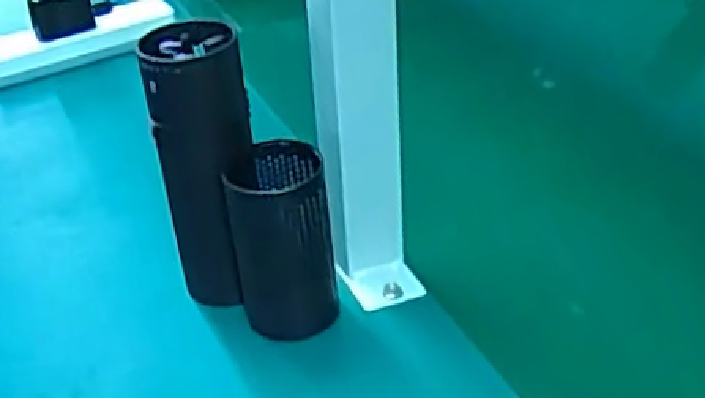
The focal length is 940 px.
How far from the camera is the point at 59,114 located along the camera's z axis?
0.809 m

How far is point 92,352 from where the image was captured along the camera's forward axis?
1.756 feet

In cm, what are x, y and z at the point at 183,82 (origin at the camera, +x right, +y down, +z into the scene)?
(-8.8, -6.0, 48.1)

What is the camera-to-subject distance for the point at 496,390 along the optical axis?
18.24 inches

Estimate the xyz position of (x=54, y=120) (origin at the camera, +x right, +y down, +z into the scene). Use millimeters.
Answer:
(-258, -67, 794)

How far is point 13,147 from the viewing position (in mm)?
751

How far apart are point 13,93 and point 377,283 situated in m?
0.445

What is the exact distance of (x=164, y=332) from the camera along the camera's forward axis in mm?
550

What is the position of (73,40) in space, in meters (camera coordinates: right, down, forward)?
(-0.264, -0.149, 0.873)

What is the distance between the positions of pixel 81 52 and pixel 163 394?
18.80 inches

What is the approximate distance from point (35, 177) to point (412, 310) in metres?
0.336

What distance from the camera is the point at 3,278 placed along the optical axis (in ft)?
1.983

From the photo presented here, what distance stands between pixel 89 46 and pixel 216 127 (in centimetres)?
44.2

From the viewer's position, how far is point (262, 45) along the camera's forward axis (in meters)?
1.067

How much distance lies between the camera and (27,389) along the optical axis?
0.513 metres

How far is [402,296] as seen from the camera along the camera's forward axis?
0.555m

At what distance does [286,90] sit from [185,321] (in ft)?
1.842

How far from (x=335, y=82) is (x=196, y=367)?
0.176 meters
